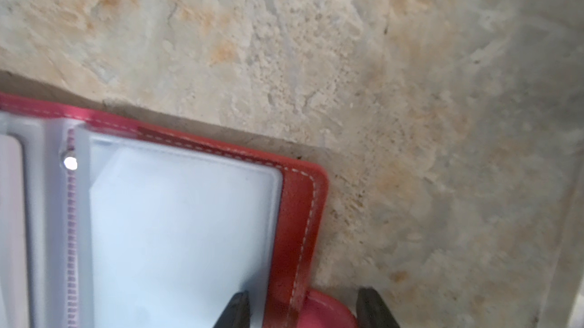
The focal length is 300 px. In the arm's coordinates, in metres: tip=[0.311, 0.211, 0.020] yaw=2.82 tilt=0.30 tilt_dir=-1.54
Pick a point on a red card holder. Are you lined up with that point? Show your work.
Red card holder: pixel (307, 319)
Where the gripper would land: (301, 294)
Offset right in the picture ~ 0.002 m
Offset up in the picture ~ -0.009 m
Picture right, in the arm's axes = (cos(yaw), sin(yaw)) = (cos(2.82), sin(2.82)) = (-0.949, 0.316)
Picture up, in the arm's axes = (-sin(yaw), cos(yaw)) = (-0.316, -0.949)
Move = offset right * picture right + offset up * picture up = 0.002 * (-0.949, 0.316) + (-0.009) * (-0.316, -0.949) = (0.001, 0.009) m
New position = tip + move = (0.311, 0.211) + (0.001, 0.009) = (0.312, 0.220) m
Distance to move = sqrt(0.001**2 + 0.009**2) = 0.009 m
Lined up (within 0.02 m)? 0.009 < 0.02, so yes
